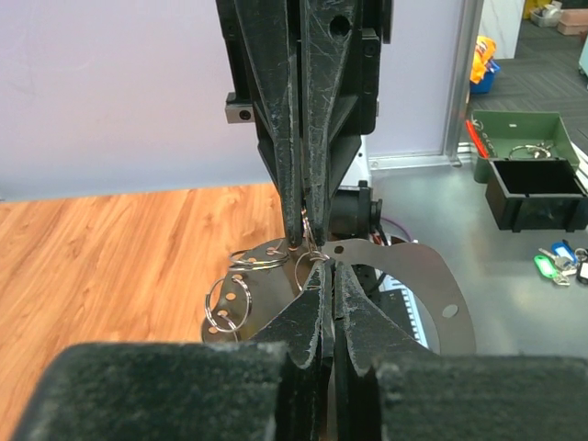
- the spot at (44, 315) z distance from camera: 62.4 centimetres.
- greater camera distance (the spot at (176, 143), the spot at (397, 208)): The spot at (176, 143).
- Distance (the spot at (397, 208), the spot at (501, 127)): 35.2 centimetres.
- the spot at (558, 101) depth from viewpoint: 282.2 centimetres.
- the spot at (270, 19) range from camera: 14.8 centimetres.
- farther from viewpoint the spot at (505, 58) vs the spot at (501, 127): The spot at (505, 58).
